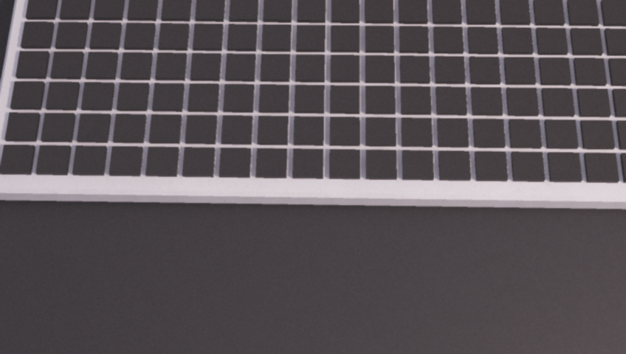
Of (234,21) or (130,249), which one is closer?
(130,249)

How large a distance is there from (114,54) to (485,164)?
20.9 cm

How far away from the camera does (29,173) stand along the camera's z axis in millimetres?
464

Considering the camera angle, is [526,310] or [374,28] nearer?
[526,310]

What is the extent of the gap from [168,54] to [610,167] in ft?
0.80

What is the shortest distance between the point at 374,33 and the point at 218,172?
0.12 meters

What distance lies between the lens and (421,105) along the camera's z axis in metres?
0.48

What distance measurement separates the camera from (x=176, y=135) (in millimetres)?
471

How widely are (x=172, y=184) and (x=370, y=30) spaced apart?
13.9 centimetres

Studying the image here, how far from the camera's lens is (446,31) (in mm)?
495

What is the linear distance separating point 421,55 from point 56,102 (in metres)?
0.20

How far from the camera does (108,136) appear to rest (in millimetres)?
475

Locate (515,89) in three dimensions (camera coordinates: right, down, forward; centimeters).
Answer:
(10.9, -4.7, 48.1)

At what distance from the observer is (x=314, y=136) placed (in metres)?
0.47

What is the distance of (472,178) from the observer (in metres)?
0.46

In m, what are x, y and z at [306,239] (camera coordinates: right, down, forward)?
(-0.003, 0.032, 0.466)

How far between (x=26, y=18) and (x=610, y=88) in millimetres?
325

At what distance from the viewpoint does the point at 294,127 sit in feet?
1.55

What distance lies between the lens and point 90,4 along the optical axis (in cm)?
50.6

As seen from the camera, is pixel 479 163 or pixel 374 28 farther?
pixel 374 28

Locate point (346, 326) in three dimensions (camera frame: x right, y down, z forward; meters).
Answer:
(0.017, 0.075, 0.448)
